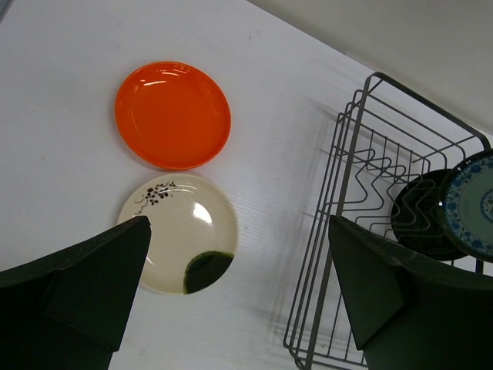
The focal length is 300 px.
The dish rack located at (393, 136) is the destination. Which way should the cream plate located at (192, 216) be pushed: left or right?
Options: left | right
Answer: right
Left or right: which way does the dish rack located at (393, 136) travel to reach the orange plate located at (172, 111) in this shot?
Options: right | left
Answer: left
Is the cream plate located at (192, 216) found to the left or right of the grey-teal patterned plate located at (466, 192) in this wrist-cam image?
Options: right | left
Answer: left
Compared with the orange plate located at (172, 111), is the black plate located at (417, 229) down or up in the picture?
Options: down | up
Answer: down
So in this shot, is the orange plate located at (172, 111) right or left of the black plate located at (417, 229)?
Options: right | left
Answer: left
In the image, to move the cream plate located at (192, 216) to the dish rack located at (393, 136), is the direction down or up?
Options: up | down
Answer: up
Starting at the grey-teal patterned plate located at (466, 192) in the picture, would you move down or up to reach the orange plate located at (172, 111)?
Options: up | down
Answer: up
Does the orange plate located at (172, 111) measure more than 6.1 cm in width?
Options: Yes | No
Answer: Yes
